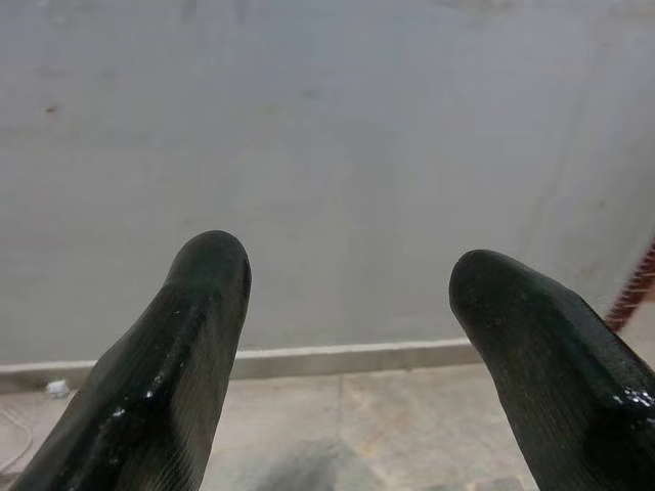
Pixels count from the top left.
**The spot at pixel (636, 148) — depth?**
Estimated at 0.794 m.

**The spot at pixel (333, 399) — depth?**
Estimated at 0.981 m.

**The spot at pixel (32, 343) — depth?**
Estimated at 0.876 m.

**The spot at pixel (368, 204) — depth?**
Estimated at 0.791 m.

